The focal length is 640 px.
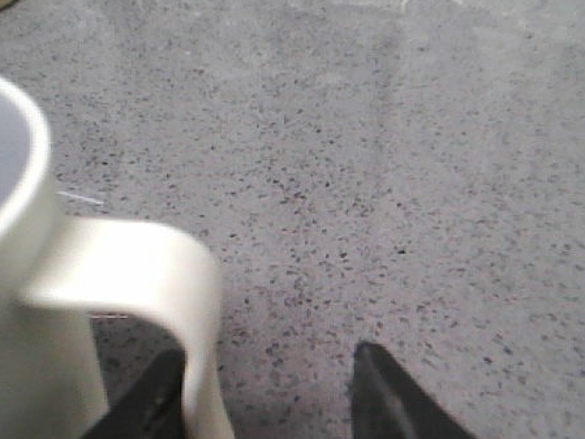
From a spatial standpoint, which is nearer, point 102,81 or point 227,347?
point 227,347

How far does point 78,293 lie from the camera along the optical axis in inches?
3.47

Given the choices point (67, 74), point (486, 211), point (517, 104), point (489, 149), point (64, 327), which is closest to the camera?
point (64, 327)

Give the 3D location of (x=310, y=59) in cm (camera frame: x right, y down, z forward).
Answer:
(0.9, -8.2, 32.9)

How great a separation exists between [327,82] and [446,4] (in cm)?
12.2

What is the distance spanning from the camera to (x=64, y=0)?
0.401 metres

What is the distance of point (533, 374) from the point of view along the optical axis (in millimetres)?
171

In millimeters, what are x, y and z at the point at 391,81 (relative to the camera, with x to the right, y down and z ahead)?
(47, -66, 308)

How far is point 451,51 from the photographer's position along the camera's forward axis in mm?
332

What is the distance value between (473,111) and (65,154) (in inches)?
6.88

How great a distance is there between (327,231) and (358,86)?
0.359ft

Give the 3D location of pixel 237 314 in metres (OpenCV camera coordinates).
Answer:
(-0.016, 0.028, 0.190)

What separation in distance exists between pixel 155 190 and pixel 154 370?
0.143 metres

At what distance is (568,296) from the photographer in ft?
0.636

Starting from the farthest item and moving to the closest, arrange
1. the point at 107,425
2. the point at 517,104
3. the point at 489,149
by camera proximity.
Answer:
the point at 517,104 → the point at 489,149 → the point at 107,425

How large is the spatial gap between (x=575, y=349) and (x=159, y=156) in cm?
16.5

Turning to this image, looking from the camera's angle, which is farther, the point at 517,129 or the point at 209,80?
the point at 209,80

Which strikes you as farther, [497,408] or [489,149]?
[489,149]

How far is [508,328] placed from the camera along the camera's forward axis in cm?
18.4

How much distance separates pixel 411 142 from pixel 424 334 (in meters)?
0.104

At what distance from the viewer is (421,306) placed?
0.192 metres

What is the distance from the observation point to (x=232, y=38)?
0.350 meters

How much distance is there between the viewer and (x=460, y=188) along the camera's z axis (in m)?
0.238
